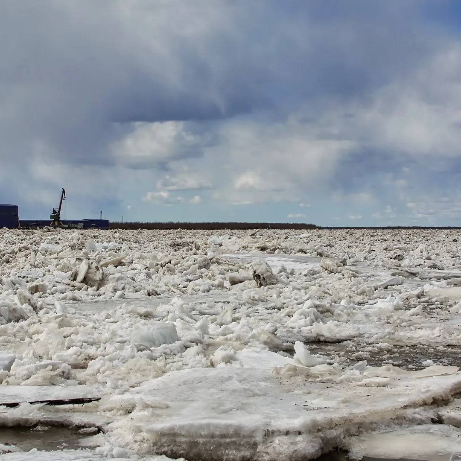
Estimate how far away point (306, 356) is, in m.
5.19
